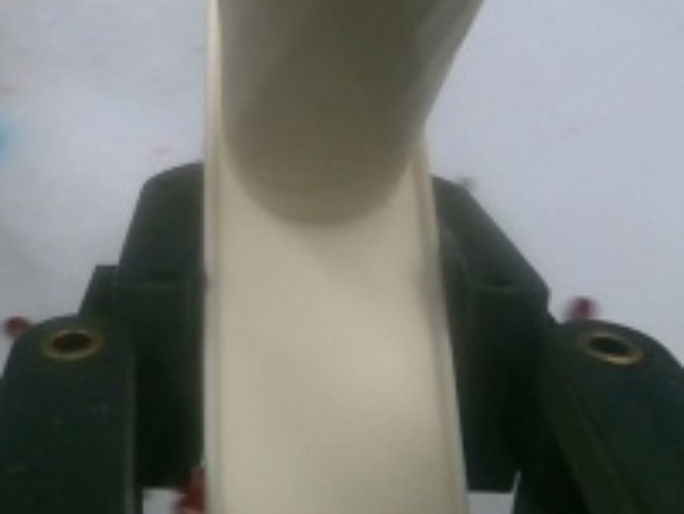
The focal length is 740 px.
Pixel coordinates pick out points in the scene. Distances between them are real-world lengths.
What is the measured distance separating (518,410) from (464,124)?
242mm

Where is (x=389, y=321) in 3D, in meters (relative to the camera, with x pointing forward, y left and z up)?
(0.087, -0.005, -0.007)

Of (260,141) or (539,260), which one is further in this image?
(539,260)

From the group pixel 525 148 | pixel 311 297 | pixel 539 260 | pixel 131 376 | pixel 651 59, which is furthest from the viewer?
pixel 651 59

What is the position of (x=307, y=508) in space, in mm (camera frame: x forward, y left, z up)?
(77, 4, -25)

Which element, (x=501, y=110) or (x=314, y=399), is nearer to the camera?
(x=314, y=399)

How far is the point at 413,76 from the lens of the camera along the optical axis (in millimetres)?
77

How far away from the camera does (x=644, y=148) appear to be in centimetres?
32.2

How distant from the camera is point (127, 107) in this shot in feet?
0.947

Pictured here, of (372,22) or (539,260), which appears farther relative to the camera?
(539,260)

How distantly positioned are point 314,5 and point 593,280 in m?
0.230

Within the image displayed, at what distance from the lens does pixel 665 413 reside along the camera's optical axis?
0.068 m

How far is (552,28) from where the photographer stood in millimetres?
363

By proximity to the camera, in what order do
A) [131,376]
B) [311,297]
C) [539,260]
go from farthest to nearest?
[539,260], [311,297], [131,376]

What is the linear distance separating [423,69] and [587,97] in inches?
11.08

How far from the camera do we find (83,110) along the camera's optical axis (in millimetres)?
284

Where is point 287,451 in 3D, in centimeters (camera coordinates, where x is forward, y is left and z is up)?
(7.9, 0.6, -2.0)

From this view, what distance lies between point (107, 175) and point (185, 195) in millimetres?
183

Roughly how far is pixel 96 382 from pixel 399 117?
0.043m

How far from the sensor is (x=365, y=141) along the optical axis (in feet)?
0.278

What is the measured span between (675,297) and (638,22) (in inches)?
6.44

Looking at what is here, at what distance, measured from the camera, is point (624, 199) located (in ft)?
0.996

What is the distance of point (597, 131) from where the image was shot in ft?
1.064
